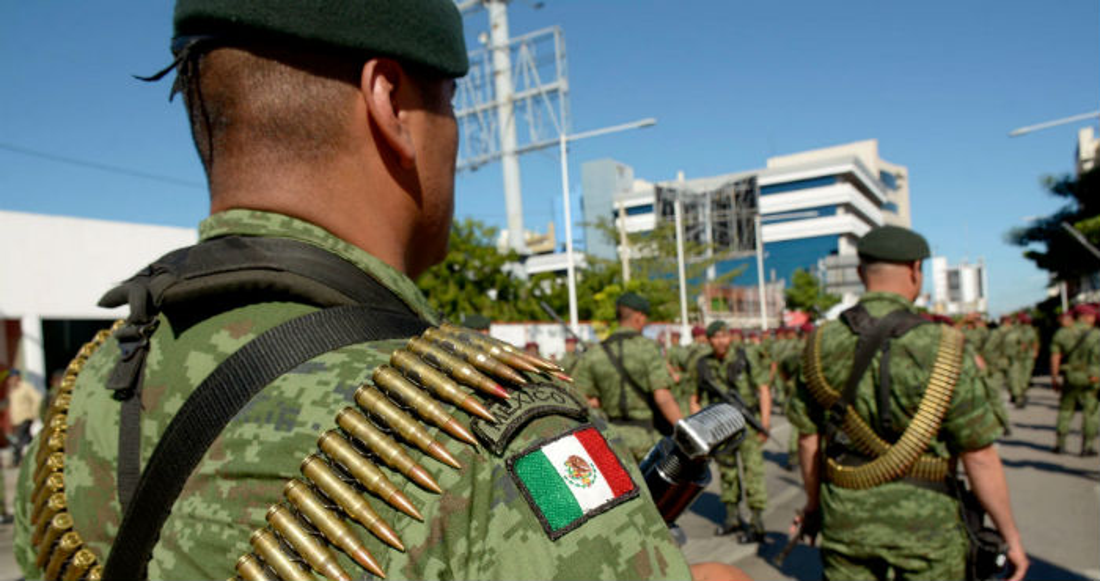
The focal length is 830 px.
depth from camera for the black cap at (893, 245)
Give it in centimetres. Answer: 259.4
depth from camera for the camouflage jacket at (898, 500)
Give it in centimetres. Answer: 241.1
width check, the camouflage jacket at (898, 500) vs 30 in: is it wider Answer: no
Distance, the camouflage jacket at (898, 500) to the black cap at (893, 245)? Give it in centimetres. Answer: 77.6
